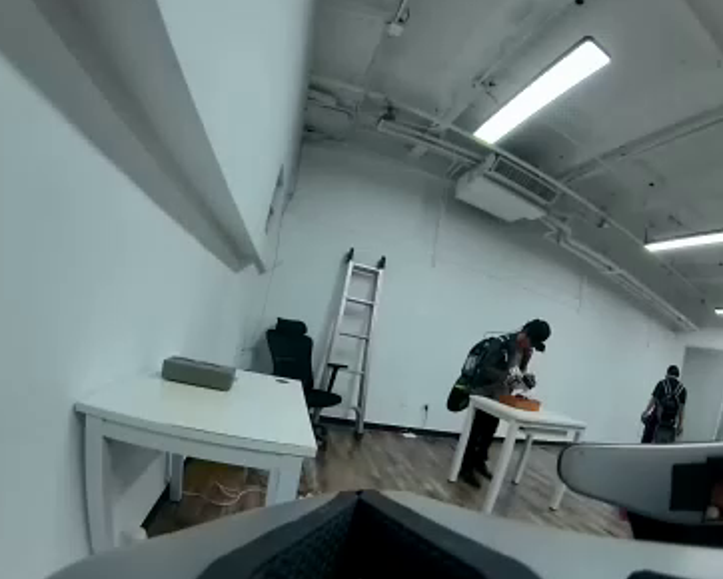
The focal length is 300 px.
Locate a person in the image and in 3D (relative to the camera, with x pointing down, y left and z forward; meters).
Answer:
[498,374], at (0.691, -1.166, 2.348)

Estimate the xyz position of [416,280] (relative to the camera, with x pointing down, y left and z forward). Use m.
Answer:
(-0.114, -0.644, 3.539)

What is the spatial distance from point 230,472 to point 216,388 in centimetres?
107.3

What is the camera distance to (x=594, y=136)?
259.3 cm

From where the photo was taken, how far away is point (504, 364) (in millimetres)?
2383

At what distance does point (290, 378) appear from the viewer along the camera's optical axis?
2.78 meters

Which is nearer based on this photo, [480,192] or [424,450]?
[424,450]

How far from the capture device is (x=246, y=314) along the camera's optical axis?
9.056 ft

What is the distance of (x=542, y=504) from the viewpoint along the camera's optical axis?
6.257 ft

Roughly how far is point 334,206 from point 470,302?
2.01 metres

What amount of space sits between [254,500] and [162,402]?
3.592ft

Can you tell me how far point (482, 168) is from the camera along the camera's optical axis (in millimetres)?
3073

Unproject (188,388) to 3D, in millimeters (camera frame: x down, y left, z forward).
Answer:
(315, 583, 887)

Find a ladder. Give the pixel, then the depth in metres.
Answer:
[352,336], 3.132 metres

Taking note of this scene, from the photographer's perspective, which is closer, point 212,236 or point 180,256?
point 180,256

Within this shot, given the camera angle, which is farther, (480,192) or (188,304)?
(480,192)

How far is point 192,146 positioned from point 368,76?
7.246 ft

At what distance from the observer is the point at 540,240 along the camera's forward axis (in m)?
4.11

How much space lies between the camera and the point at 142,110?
0.64 meters
